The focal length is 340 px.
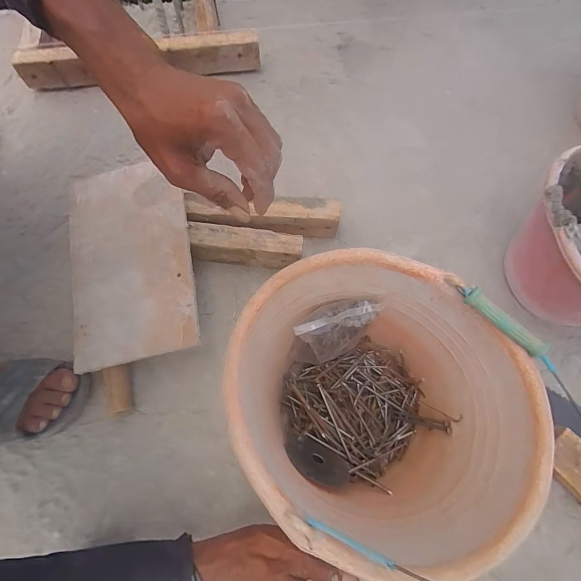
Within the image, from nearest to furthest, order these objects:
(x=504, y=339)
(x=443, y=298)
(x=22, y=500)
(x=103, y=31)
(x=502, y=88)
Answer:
(x=103, y=31)
(x=504, y=339)
(x=443, y=298)
(x=22, y=500)
(x=502, y=88)

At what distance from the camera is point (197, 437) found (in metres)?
0.49

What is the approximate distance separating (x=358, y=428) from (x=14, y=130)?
0.85m

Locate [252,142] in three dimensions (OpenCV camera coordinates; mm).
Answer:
(-27, -105, 244)

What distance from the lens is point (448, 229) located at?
0.63 metres

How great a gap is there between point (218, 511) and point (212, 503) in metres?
0.01

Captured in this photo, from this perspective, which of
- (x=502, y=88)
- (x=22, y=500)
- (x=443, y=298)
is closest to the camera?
(x=443, y=298)

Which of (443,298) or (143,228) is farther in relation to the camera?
(143,228)

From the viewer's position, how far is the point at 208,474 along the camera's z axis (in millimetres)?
467

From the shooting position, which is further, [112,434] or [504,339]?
[112,434]

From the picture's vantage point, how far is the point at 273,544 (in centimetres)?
35.3

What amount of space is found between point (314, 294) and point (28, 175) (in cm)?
62.3

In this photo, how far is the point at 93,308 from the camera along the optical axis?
485mm

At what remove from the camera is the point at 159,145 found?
0.832ft

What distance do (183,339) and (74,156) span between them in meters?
0.46

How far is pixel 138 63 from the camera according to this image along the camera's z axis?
24.4cm

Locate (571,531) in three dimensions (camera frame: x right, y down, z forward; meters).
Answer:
(0.365, 0.313, 0.446)

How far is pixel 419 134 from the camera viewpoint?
28.44 inches

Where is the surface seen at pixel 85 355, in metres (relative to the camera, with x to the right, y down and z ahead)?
(-0.280, 0.089, 0.468)

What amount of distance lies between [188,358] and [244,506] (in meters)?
0.21

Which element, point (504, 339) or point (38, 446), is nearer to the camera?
point (504, 339)

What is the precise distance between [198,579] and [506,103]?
1.04 m

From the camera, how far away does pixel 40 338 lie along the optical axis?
52.0 cm
